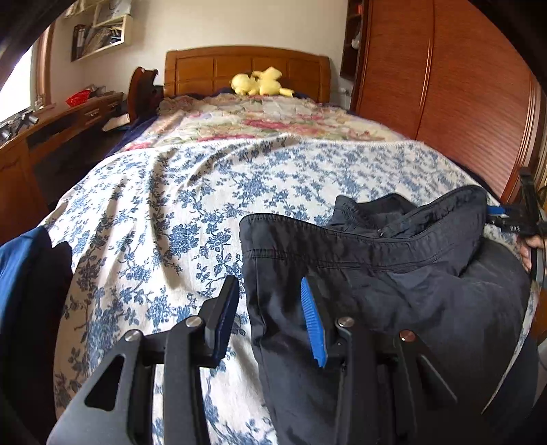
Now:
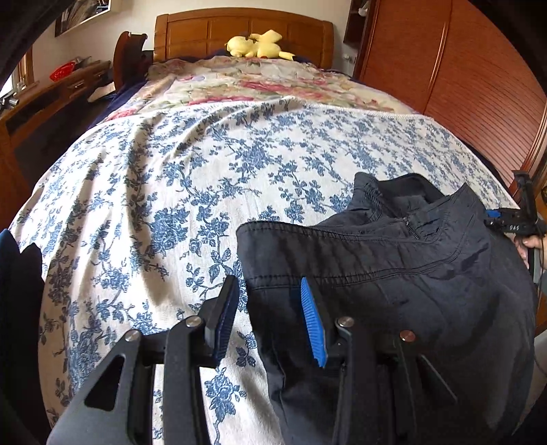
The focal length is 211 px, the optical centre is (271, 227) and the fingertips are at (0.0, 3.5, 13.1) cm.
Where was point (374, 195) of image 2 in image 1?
[350, 213]
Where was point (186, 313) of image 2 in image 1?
[194, 296]
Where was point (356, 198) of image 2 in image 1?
[335, 216]
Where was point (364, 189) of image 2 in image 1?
[342, 208]
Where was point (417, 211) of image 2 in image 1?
[391, 223]
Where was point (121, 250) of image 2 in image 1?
[144, 252]
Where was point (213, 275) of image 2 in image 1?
[217, 271]
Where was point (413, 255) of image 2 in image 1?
[387, 255]
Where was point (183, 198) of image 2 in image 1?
[195, 217]
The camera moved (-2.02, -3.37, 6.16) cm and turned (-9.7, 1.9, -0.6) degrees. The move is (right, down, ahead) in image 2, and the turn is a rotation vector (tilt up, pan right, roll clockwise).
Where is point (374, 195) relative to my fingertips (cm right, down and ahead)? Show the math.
In image 1: (350, 213)
Lens distortion: too large to triangulate
Depth by eye ≈ 24.7 cm
Right of the camera ≈ 13.2 cm
Down from the camera ≈ -4.1 cm
From the fingertips = (right, down, depth) - fingertips = (13.2, -4.1, 24.7) - (0.0, 3.5, 13.1) = (13.2, -7.6, 11.6) cm
Would closing now pinch that exact spot? no
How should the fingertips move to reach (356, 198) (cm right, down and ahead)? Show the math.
In image 1: (335, 216)
Lens distortion: too large to triangulate
Depth by eye ≈ 25.0 cm
Right of the camera ≈ 10.8 cm
Down from the camera ≈ -3.7 cm
From the fingertips = (right, down, depth) - fingertips = (10.8, -3.7, 25.0) - (0.0, 3.5, 13.1) = (10.8, -7.2, 11.9) cm
Would closing now pinch that exact spot? no
